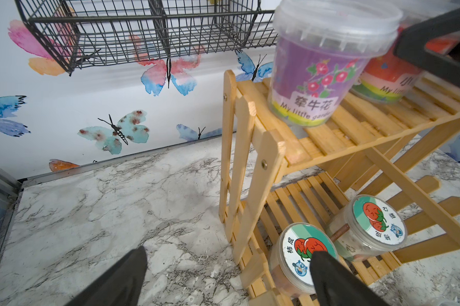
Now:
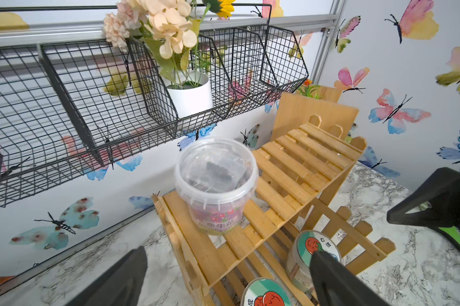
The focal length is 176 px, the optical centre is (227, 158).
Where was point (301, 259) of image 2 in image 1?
[355, 219]
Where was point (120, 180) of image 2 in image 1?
[172, 102]
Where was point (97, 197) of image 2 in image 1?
[150, 114]
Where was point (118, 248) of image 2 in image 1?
[162, 167]
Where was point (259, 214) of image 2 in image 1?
[352, 122]
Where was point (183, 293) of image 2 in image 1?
[215, 221]
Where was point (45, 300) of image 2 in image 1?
[100, 190]
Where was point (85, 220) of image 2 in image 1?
[137, 134]
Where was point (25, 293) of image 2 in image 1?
[86, 180]
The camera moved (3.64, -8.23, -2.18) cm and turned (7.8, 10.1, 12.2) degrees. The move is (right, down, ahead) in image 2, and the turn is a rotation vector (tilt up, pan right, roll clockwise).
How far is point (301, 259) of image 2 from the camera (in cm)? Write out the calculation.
Same point in image 1: (355, 219)
Lens distortion: small, but non-square pixels can throw off triangulation
Depth by eye ≈ 32.0 cm
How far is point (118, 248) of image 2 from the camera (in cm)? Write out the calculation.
Same point in image 1: (162, 167)
Lens distortion: small, but non-square pixels can throw off triangulation
Depth by eye ≈ 42.4 cm
